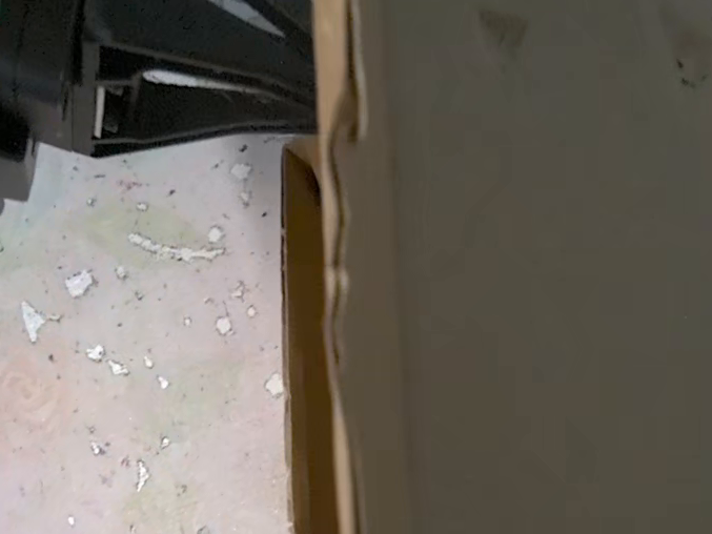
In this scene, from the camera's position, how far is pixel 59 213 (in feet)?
1.013

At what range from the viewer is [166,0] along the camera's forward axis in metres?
0.179

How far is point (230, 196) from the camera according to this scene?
296 mm

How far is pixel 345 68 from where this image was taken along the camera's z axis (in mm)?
99

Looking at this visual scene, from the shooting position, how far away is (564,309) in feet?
0.414

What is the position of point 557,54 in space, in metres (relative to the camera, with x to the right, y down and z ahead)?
(0.039, -0.036, 0.145)

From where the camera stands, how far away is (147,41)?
0.175m

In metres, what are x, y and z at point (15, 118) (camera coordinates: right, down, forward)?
(-0.073, -0.028, 0.168)

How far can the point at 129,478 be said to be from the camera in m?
0.272

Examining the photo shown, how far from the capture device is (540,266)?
4.97 inches

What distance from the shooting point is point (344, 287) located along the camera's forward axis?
9.0 cm
